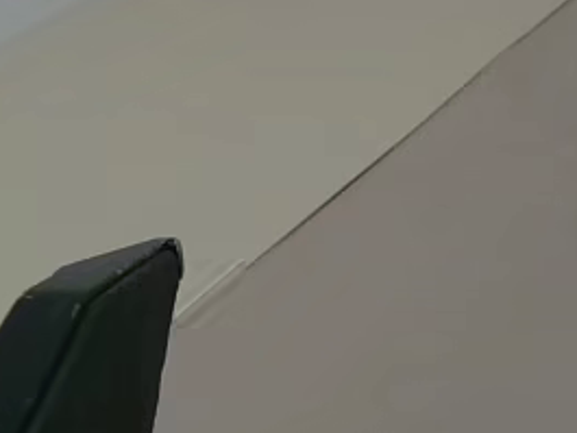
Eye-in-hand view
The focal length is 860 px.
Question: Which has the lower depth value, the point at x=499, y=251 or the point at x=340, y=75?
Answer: point at x=499, y=251

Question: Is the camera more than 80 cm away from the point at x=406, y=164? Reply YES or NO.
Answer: NO

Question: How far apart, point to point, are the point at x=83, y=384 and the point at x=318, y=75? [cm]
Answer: 48.1

